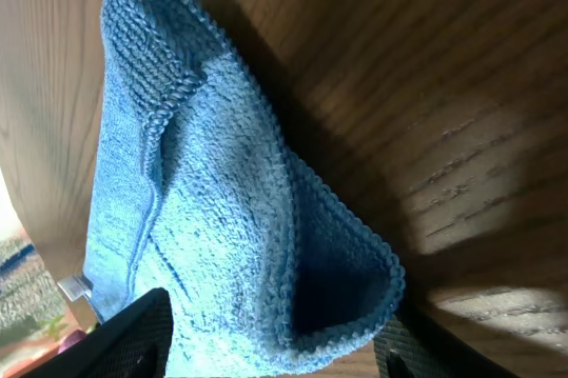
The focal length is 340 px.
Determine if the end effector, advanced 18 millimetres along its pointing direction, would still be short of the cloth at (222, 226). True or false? true
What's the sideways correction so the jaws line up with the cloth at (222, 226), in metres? 0.016 metres left
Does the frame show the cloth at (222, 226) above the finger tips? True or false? true
